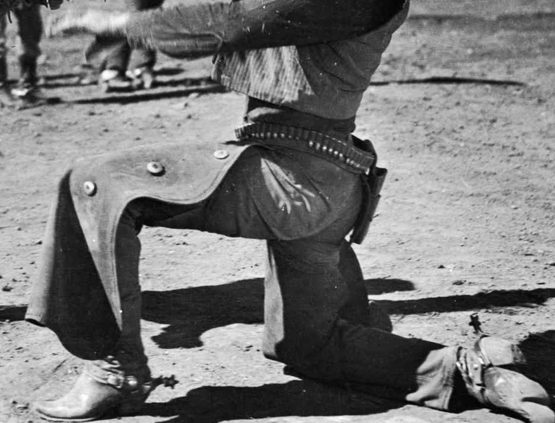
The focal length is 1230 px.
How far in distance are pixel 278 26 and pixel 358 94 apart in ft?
1.65

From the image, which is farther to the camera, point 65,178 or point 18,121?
point 18,121

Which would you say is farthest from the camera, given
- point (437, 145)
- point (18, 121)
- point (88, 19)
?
point (18, 121)

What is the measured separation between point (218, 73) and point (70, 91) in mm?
6933

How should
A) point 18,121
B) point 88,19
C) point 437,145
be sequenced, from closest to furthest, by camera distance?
point 88,19 < point 437,145 < point 18,121

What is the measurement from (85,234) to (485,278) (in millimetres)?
2138

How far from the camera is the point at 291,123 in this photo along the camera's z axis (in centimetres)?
366

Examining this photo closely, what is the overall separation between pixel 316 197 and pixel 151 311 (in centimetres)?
140

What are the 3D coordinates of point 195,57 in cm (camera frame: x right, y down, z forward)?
(-23, -43, 338)

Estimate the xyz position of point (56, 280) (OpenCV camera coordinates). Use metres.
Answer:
(-0.66, 0.21, 3.64)

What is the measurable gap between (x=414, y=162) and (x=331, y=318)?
3.25m

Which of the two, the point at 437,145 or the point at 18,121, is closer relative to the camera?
the point at 437,145

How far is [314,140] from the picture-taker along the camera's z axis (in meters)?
3.67

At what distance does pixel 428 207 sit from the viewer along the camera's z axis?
621cm

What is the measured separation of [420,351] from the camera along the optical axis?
3.90m

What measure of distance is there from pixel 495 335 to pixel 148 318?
1.31 m

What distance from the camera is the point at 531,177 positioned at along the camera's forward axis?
268 inches

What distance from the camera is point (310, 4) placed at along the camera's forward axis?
3352 millimetres

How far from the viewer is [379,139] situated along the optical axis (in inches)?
300

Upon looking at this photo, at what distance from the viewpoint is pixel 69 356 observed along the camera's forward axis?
434cm

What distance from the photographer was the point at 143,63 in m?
10.6

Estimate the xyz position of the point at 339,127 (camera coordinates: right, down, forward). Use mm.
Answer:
(187, -257, 3748)
